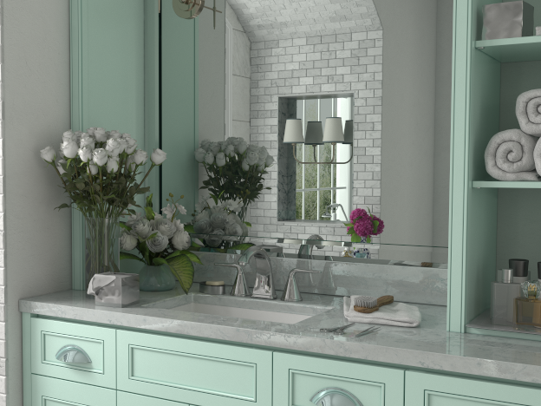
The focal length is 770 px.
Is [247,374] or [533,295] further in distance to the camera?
[533,295]

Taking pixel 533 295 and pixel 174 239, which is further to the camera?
pixel 533 295

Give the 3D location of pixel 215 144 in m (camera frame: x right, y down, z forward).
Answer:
(-0.23, -0.25, 3.22)

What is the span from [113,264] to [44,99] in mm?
687

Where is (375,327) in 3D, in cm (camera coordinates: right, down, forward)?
(32, 38, 241)

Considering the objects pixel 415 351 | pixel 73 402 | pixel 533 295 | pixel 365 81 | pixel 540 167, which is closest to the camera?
pixel 415 351

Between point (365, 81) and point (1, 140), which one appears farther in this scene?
point (365, 81)

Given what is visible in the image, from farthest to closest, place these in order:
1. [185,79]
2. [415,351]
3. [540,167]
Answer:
[185,79] → [540,167] → [415,351]

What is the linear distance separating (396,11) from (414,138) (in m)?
0.47

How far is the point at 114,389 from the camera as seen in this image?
262cm

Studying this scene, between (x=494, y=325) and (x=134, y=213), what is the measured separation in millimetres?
1320

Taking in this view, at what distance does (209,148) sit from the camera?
323 centimetres

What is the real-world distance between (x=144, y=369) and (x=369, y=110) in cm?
125

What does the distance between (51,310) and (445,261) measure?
142 centimetres

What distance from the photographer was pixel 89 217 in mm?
2889

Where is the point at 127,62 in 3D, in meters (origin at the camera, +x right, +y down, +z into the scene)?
(-0.61, -0.60, 3.25)

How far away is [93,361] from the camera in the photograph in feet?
8.70

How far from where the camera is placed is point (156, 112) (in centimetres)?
333

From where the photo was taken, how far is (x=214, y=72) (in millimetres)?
3208

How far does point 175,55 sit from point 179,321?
4.33ft

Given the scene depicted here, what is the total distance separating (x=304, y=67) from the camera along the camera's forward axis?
302cm

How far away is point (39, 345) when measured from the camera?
2.76 metres

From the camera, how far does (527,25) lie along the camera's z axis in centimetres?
233
